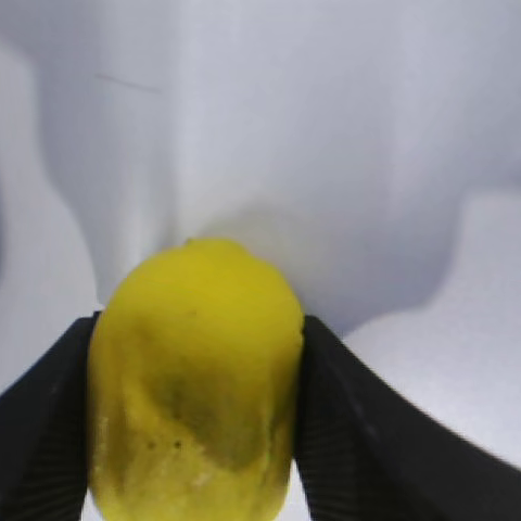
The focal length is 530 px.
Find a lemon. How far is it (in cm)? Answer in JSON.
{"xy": [198, 341], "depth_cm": 9.4}
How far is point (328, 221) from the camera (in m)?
0.12
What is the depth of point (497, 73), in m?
0.10
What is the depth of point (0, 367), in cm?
15.6
